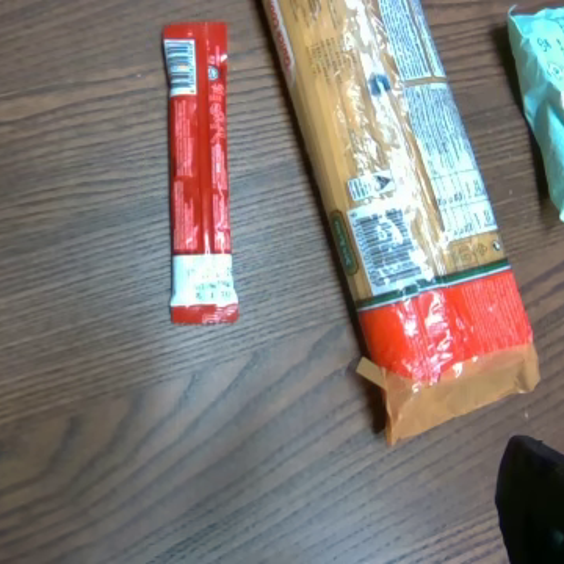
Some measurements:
I want to know how far the red packet located at (206,300) is from the camera. Give it in centimeters. Answer in a sentence.
Looking through the camera, the red packet located at (206,300) is about 25.0 centimeters away.
Is the red packet located at (206,300) left or right of the gripper, and by how much in centimeters? Answer in a sentence.
With respect to the gripper tips, the lateral displacement of the red packet located at (206,300) is 0.8 centimeters to the left.
